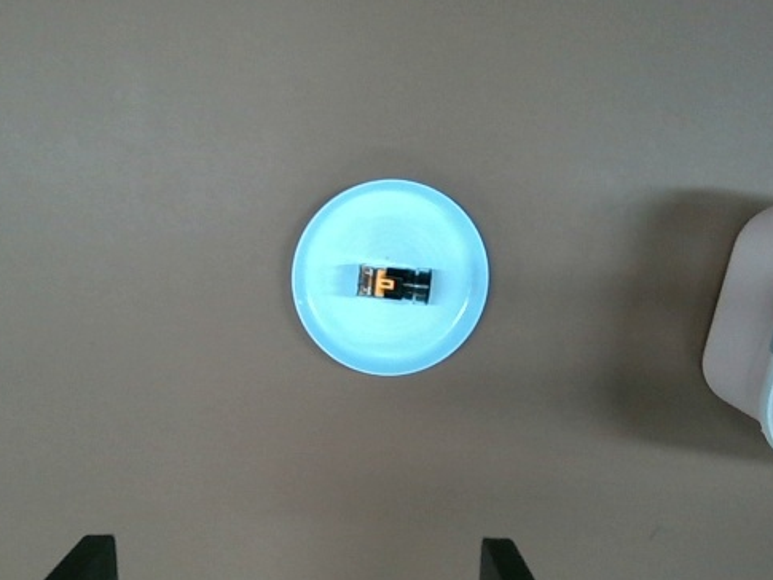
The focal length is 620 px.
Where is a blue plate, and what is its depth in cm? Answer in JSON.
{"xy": [384, 223], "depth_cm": 58.5}
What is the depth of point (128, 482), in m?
0.64
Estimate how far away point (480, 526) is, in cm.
65.0
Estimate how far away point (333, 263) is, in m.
0.59
